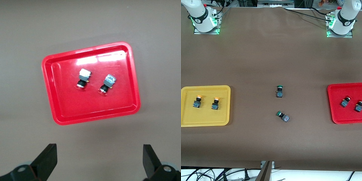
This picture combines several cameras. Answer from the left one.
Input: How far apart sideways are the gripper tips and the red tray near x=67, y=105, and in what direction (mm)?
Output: 155 mm to the left
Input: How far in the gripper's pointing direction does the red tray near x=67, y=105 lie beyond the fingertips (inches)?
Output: 15.8 in
